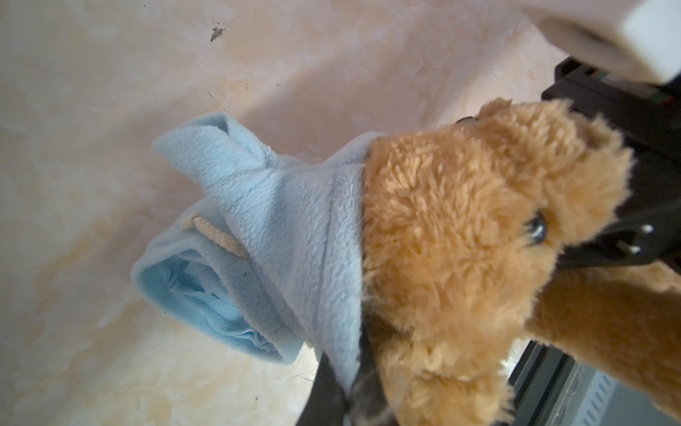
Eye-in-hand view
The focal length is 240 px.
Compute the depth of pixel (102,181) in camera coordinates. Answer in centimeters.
16.3
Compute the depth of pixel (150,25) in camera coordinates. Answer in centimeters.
18.0
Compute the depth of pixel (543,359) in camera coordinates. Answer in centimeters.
26.1
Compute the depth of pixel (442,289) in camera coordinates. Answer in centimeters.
6.7
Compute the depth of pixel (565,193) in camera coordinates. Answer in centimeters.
6.9
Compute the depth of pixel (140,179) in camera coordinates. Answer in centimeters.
16.9
